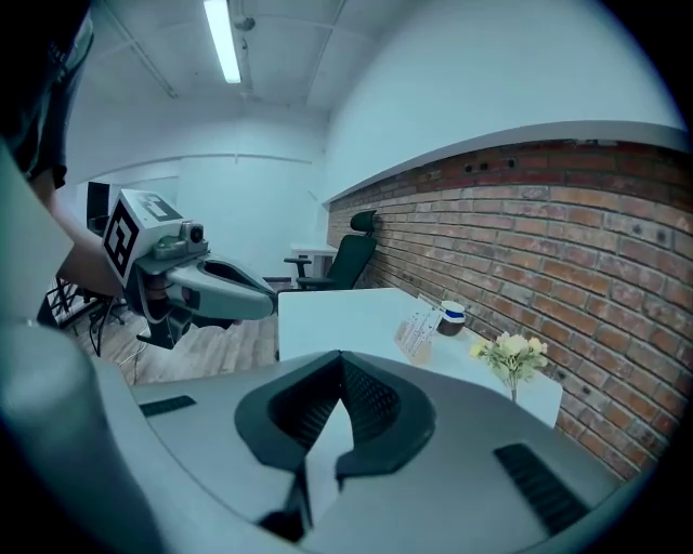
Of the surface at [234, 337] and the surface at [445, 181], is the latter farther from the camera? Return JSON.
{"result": false}

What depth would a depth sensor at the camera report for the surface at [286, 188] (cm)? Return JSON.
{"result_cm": 245.4}

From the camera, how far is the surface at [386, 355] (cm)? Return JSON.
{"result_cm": 36.6}

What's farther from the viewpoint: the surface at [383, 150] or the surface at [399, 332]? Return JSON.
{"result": "surface at [383, 150]"}

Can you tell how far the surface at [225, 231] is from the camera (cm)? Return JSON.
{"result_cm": 227.6}

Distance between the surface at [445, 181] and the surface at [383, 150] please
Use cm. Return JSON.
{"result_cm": 50.3}

